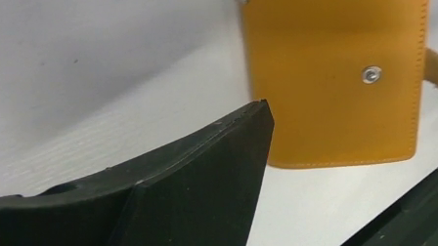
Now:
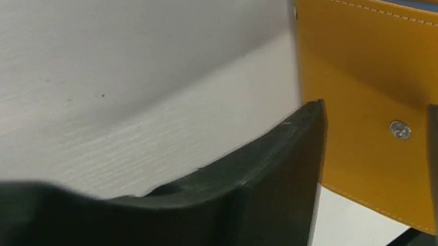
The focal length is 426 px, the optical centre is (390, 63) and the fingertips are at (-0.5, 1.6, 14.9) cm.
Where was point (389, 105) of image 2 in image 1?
[357, 55]
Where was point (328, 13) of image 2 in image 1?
out of view
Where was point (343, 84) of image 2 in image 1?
[303, 51]
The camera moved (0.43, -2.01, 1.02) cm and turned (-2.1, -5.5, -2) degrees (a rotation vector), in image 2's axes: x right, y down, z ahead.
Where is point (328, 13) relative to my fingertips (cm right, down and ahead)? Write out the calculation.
Same point in image 1: out of view, so can't triangulate
Depth ≈ 16.4 cm
Right of the camera = (x - centre x) × depth / focal length = (328 - 390) × 16.4 / 426 = -2.4 cm
Down from the camera = (y - centre y) × depth / focal length = (13 - 63) × 16.4 / 426 = -1.9 cm
Offset = (right, down, depth) - fingertips = (-2.4, -1.9, 16.4) - (-0.5, 1.6, 14.9) = (-1.9, -3.5, 1.5) cm
Would closing now pinch that exact spot? no
